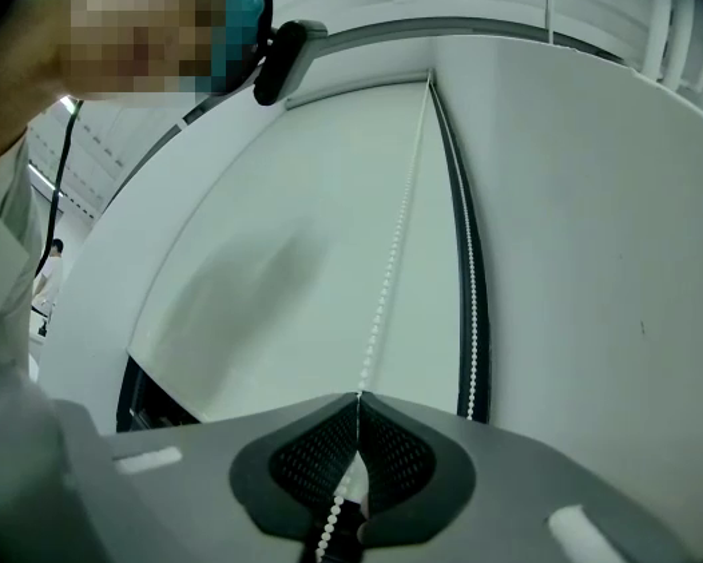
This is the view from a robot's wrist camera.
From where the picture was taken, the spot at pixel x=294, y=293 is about 10 inches away.
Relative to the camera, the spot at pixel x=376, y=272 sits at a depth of 9 inches.
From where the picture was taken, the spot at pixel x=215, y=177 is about 25 inches away.
